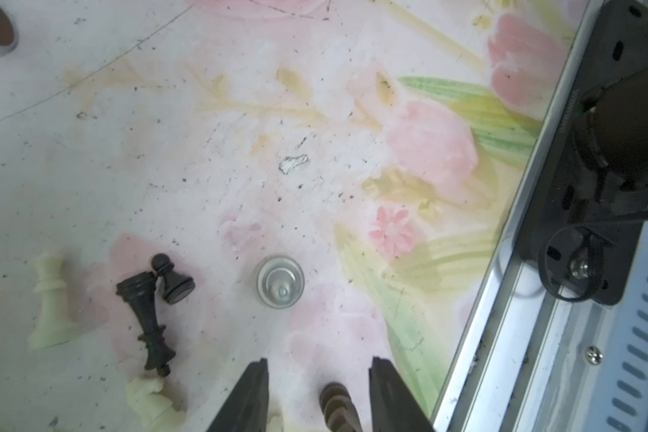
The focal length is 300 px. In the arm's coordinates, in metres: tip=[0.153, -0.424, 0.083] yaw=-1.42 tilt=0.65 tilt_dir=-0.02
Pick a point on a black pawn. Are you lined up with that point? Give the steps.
Black pawn: pixel (172, 279)
Spot straight below the gripper: (302, 330)
Gap right in the image ≈ -0.067 m
Gap up in the image ≈ 0.026 m
Image right, in the arm's axes = (cos(yaw), sin(yaw)) = (cos(-1.42), sin(-1.42)) = (0.150, -0.989)
Image up, in the arm's axes = (-sin(yaw), cos(yaw)) = (0.989, 0.150)
Move = gap right × image right + gap up × image up = -0.067 × (0.150, -0.989) + 0.026 × (0.989, 0.150) = (0.016, 0.070) m
New position = tip + move = (0.153, -0.424) + (0.016, 0.070) = (0.169, -0.354) m
Distance to move = √(0.016² + 0.070²) = 0.072 m
Lined up (within 0.02 m)? 0.072 ≥ 0.02, so no
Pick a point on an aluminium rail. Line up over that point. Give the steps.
Aluminium rail: pixel (501, 319)
Spot straight below the gripper: (302, 330)
Gap right in the image ≈ 0.122 m
Gap up in the image ≈ 0.002 m
Image right, in the arm's axes = (cos(yaw), sin(yaw)) = (cos(-1.42), sin(-1.42)) = (0.150, -0.989)
Image up, in the arm's axes = (-sin(yaw), cos(yaw)) = (0.989, 0.150)
Move = gap right × image right + gap up × image up = 0.122 × (0.150, -0.989) + 0.002 × (0.989, 0.150) = (0.020, -0.120) m
New position = tip + move = (0.153, -0.424) + (0.020, -0.120) = (0.173, -0.544) m
Distance to move = √(0.020² + (-0.120)²) = 0.122 m
Lined up to begin with (within 0.02 m)? 0.122 ≥ 0.02, so no
